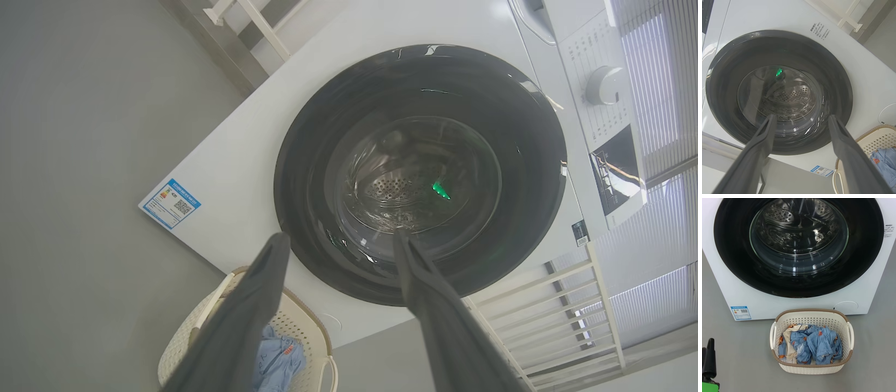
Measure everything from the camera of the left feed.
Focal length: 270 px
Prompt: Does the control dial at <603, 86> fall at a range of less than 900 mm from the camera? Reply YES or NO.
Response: YES

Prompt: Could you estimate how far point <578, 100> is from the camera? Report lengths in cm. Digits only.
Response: 39.3

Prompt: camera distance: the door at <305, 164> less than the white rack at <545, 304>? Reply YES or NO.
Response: YES

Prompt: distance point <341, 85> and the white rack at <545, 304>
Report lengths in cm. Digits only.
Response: 212.9

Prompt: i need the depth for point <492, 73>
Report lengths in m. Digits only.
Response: 0.349

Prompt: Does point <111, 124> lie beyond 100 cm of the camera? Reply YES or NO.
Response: NO

